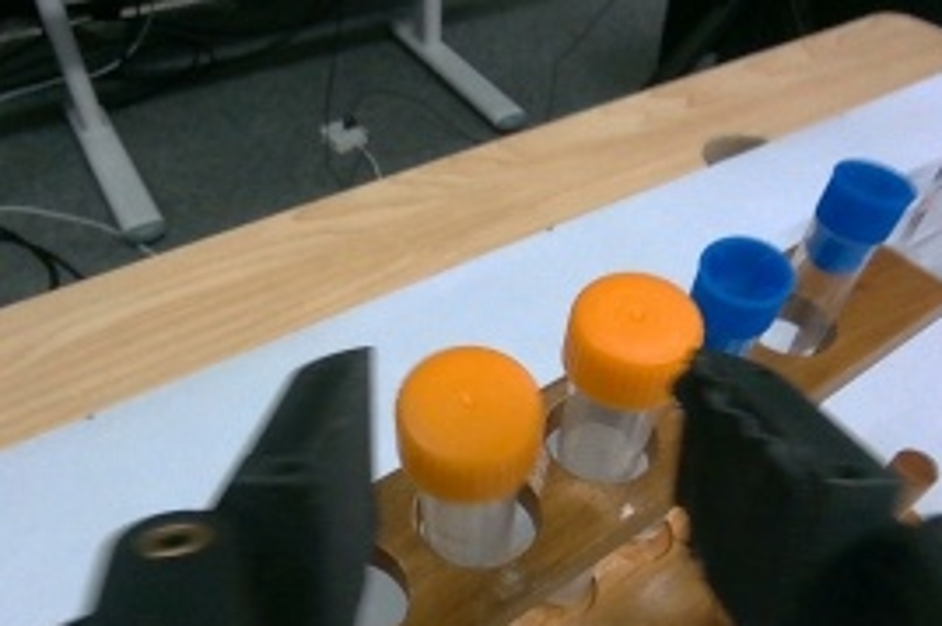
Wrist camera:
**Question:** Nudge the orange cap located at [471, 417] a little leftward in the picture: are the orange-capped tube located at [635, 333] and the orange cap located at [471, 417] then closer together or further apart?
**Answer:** further apart

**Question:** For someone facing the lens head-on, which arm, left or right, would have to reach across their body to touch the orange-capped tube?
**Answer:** right

